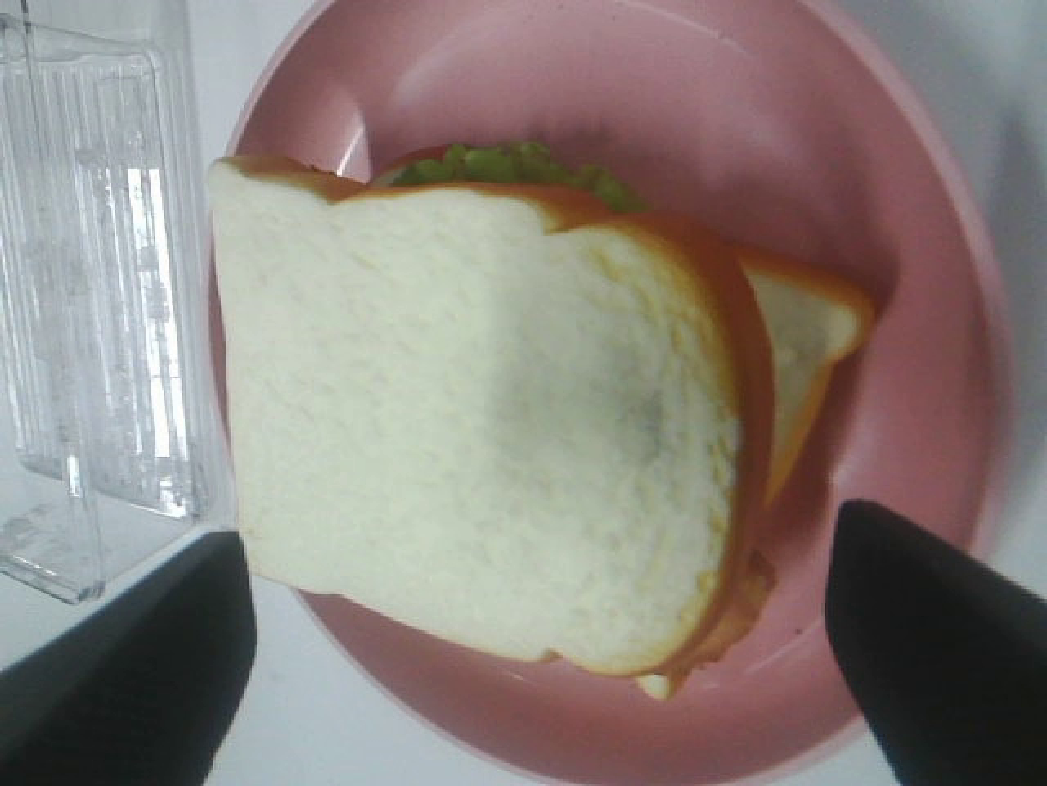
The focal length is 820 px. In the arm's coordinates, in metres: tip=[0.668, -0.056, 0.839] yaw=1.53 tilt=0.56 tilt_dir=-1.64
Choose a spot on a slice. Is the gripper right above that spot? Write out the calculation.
Slice: pixel (499, 392)
Where the gripper would land: (635, 469)
Offset right in the picture ≈ -0.029 m
Offset up in the picture ≈ 0.010 m
Picture right, in the arm's axes = (cos(yaw), sin(yaw)) = (cos(1.53), sin(1.53)) = (0.041, 0.999)
Picture up, in the arm's axes = (-sin(yaw), cos(yaw)) = (-0.999, 0.041)
Move = offset right × picture right + offset up × picture up = -0.029 × (0.041, 0.999) + 0.010 × (-0.999, 0.041) = (-0.011, -0.029) m
New position = tip + move = (0.668, -0.056) + (-0.011, -0.029) = (0.657, -0.085) m
Length of the move = √((-0.011)² + (-0.029)²) = 0.031 m
Lined up (within 0.02 m)? 0.031 ≥ 0.02, so no
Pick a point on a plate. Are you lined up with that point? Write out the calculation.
Plate: pixel (754, 115)
Where the gripper would land: (635, 469)
Offset right in the picture ≈ 0.001 m
Offset up in the picture ≈ 0.061 m
Picture right, in the arm's axes = (cos(yaw), sin(yaw)) = (cos(1.53), sin(1.53)) = (0.041, 0.999)
Picture up, in the arm's axes = (-sin(yaw), cos(yaw)) = (-0.999, 0.041)
Move = offset right × picture right + offset up × picture up = 0.001 × (0.041, 0.999) + 0.061 × (-0.999, 0.041) = (-0.061, 0.004) m
New position = tip + move = (0.668, -0.056) + (-0.061, 0.004) = (0.607, -0.052) m
Length of the move = √((-0.061)² + 0.004²) = 0.061 m
Lined up (within 0.02 m)? 0.061 ≥ 0.02, so no
